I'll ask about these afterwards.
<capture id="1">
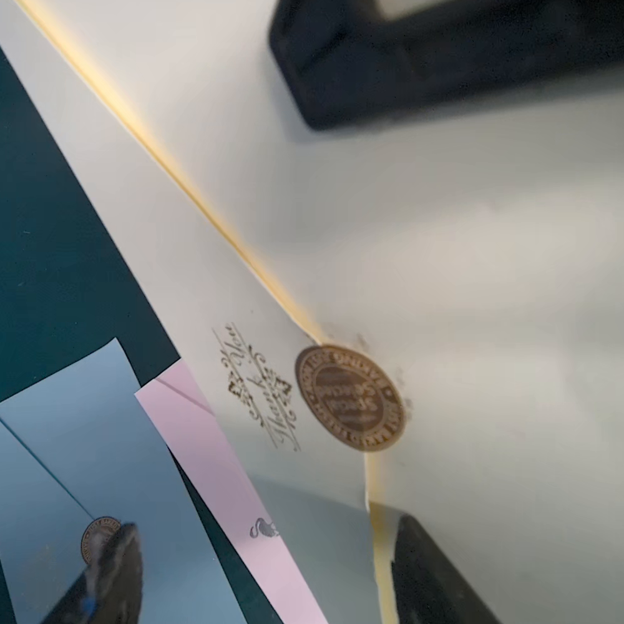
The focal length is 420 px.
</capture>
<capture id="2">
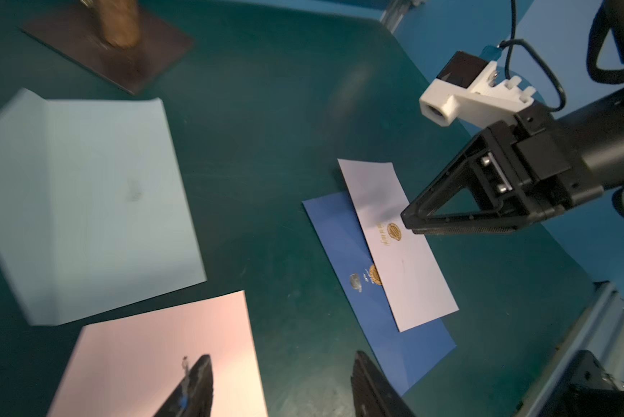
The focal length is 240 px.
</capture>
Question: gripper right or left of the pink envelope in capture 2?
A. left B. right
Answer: B

